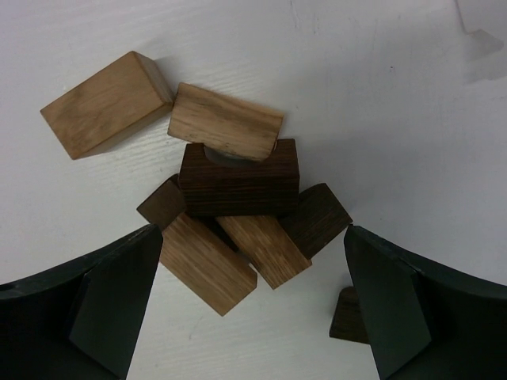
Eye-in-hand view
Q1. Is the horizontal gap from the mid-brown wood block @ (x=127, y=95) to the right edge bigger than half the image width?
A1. Yes

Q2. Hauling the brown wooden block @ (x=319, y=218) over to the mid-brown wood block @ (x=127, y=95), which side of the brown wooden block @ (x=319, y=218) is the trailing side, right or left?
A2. Right

